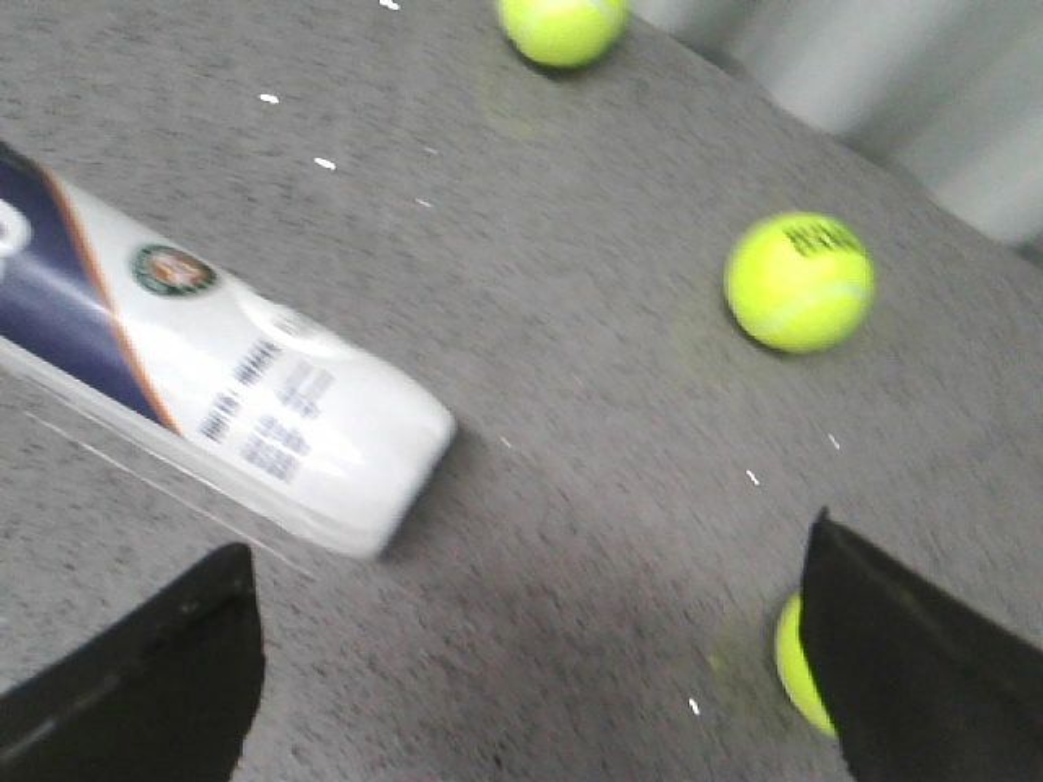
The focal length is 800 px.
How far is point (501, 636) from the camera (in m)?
0.337
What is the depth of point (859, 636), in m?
0.098
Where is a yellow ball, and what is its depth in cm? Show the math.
Location: (799, 277)
Endpoints: (799, 212), (799, 352)
Size in pixels = 352 - 212 = 140 px
Real size ~ 6.9 cm
Distance from the camera = focal length * real size / size in pixels = 800 * 6.9 / 140 = 39.4 cm
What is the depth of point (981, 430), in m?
0.442
